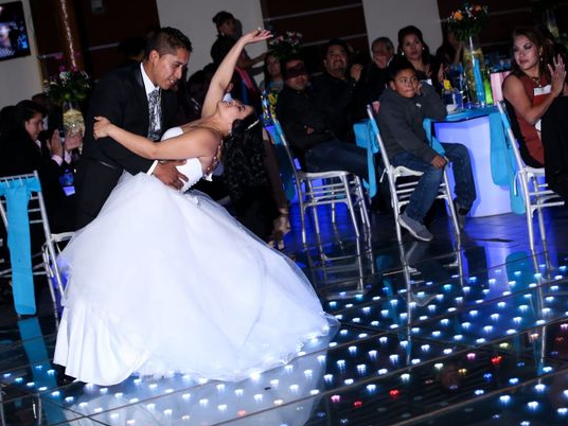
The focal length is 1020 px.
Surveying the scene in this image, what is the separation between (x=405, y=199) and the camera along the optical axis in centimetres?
751

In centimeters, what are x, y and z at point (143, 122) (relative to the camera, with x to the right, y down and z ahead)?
(-62, -40, 452)

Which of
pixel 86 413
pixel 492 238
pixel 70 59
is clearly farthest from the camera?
pixel 70 59

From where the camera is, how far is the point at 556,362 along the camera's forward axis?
353 cm

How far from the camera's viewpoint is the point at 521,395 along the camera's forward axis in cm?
325

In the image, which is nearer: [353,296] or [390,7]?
[353,296]

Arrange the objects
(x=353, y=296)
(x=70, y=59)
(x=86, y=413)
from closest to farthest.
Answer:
(x=86, y=413), (x=353, y=296), (x=70, y=59)

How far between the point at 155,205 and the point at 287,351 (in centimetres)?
81

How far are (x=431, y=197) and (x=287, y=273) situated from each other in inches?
93.0

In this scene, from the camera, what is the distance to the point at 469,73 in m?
7.28

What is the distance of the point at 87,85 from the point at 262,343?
410cm

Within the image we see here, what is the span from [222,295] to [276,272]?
32cm

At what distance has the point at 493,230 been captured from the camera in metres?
6.50

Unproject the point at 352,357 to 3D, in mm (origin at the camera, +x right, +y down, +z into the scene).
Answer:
(272, 576, 4074)

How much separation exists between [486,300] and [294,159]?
3155 millimetres

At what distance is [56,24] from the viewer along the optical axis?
35.0 feet

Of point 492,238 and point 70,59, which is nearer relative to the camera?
point 492,238

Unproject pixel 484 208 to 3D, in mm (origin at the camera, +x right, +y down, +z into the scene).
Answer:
(1394, -33, 7098)

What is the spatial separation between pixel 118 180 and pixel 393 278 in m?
1.71

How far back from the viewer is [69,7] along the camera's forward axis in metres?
10.5

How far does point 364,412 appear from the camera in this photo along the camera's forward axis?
132 inches

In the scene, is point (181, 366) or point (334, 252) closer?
point (181, 366)

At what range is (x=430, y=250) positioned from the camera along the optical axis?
245 inches
